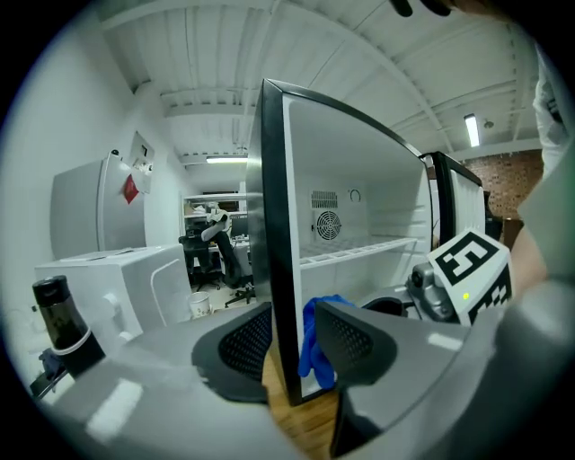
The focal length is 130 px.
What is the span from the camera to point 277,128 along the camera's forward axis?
0.357 ft

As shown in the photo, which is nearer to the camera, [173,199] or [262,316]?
[262,316]

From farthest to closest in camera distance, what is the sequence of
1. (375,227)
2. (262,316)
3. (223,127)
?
(223,127)
(375,227)
(262,316)

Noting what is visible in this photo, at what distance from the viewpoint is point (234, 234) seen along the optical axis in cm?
276.4

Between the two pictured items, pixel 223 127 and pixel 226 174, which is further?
pixel 226 174

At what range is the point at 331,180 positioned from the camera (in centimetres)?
38.2

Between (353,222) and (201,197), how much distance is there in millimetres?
3430

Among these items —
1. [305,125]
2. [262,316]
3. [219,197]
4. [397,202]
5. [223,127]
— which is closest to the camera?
[262,316]

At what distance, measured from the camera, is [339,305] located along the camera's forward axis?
0.086m

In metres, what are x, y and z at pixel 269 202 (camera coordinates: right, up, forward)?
(-0.019, 0.026, 0.110)

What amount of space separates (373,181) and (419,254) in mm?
262

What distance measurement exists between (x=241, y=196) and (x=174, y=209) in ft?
5.033

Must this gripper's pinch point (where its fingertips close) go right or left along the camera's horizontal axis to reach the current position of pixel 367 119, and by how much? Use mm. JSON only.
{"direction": "right", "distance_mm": 105}

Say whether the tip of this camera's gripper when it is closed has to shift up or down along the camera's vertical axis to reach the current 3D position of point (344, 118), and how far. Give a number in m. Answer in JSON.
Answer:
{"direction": "up", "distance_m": 0.211}

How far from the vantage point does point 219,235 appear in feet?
4.854

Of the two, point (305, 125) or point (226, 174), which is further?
point (226, 174)

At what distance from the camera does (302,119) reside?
0.143 metres

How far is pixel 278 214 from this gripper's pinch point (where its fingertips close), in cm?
7.3

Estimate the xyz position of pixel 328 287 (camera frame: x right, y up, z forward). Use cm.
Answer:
(10.9, -16.7, 39.6)

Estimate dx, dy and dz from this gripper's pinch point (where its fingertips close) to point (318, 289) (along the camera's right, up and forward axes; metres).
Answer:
(0.068, -0.113, 0.273)

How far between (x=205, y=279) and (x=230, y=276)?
1.227m

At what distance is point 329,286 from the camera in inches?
15.65

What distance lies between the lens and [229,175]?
3468 millimetres

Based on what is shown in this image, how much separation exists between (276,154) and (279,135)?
22mm

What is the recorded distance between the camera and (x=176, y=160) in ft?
7.591

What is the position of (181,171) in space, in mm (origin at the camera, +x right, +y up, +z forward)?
(-2736, 1537, 2604)

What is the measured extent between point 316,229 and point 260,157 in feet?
0.898
